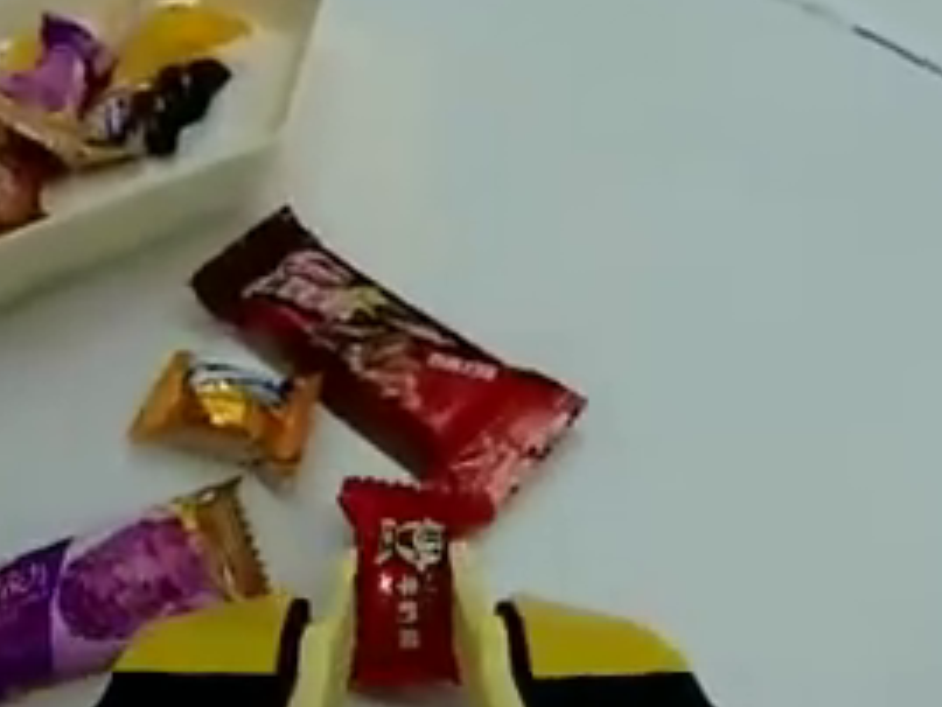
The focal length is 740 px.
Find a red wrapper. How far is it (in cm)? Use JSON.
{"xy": [471, 421], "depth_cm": 15.4}
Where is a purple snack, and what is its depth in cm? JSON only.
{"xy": [50, 614], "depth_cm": 12.1}
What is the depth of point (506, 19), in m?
0.301
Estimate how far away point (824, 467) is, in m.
0.154
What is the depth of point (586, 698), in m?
0.074
